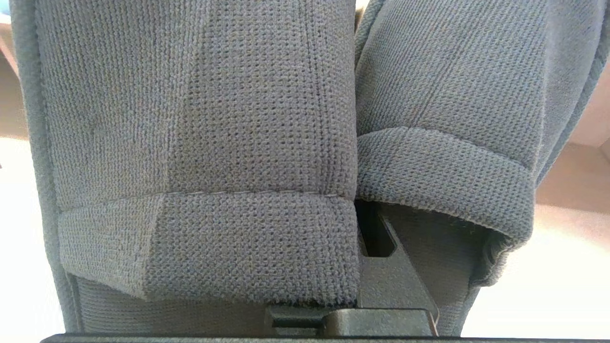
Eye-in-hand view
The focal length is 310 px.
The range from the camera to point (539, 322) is 80.0 cm.
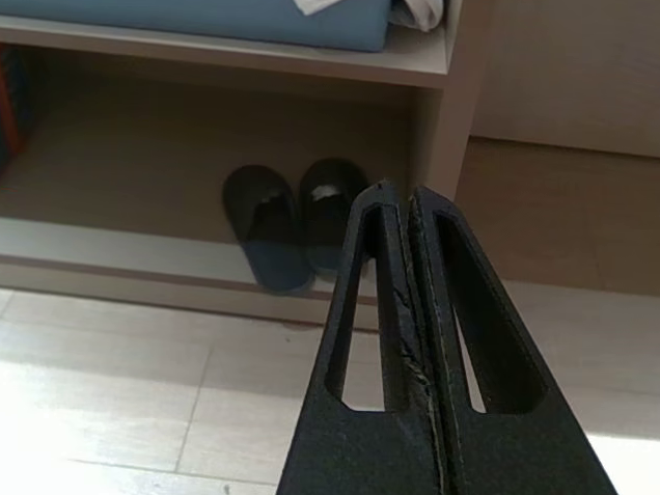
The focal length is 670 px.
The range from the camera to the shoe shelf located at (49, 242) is 98.0 cm.
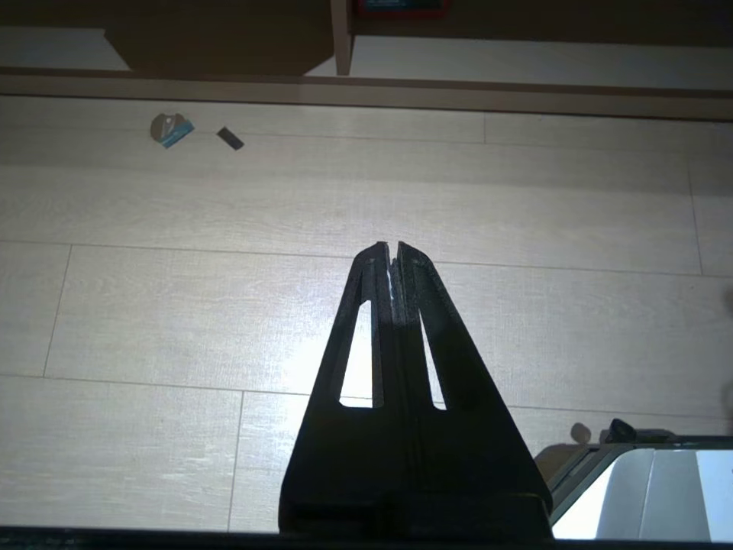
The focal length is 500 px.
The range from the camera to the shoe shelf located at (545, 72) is 72.4 cm.
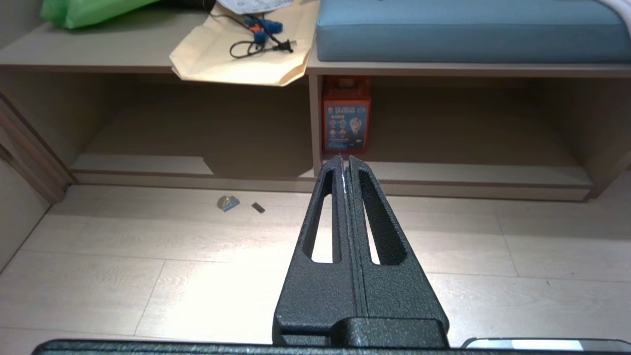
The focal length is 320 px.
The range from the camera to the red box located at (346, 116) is 92.6 cm.
